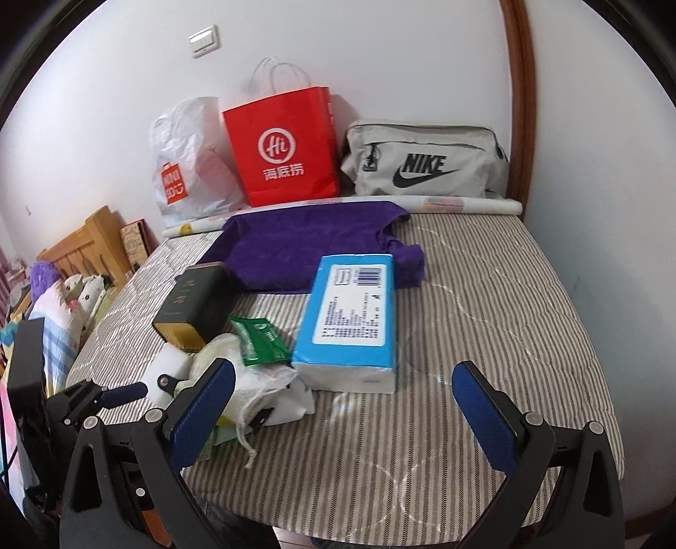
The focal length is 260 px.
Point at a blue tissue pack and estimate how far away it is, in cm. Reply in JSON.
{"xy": [343, 349], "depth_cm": 22.0}
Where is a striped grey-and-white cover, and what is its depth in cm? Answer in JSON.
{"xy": [376, 469], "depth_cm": 18.9}
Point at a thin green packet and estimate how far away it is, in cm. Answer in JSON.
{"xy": [261, 343], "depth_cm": 26.4}
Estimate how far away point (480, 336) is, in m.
0.276
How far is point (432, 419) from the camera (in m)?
0.216
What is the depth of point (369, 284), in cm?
27.7
